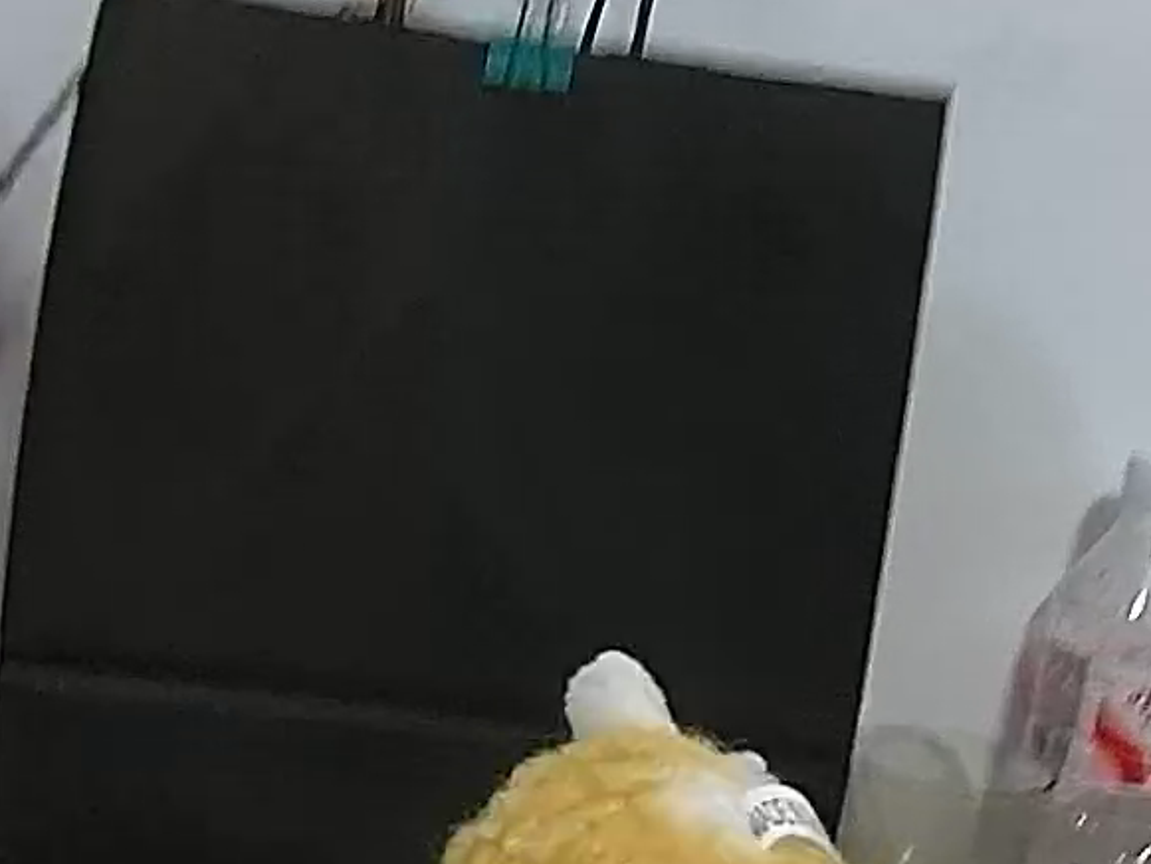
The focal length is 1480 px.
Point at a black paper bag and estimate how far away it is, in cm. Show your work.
Position in the image: (426, 385)
Edge pixels: (22, 446), (879, 567)
Span in pixels = sqrt((879 - 22)^2 + (567 - 446)^2) = 865 px
Physical span ≈ 24.8 cm
Distance from the camera = focal length * physical span / span in pixels = 1480 * 24.8 / 865 = 42.4 cm
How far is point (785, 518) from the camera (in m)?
0.424
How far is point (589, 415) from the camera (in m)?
0.417
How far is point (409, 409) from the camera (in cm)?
41.1
